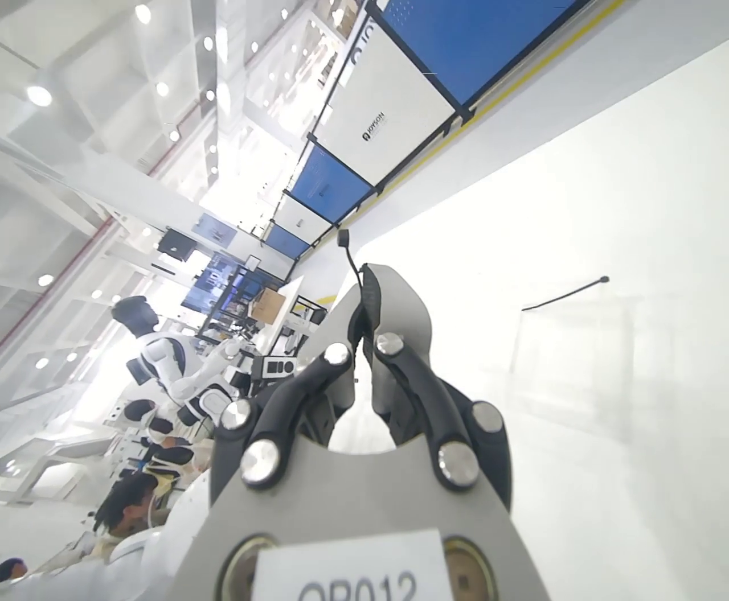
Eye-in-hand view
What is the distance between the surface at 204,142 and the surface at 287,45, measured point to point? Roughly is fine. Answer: ~240 centimetres
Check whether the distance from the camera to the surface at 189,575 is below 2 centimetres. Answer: no
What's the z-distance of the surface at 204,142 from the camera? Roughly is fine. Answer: ~494 centimetres
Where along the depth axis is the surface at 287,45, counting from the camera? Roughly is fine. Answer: ~477 centimetres
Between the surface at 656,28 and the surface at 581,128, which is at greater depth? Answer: the surface at 656,28
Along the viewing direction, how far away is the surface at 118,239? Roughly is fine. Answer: ~442 centimetres
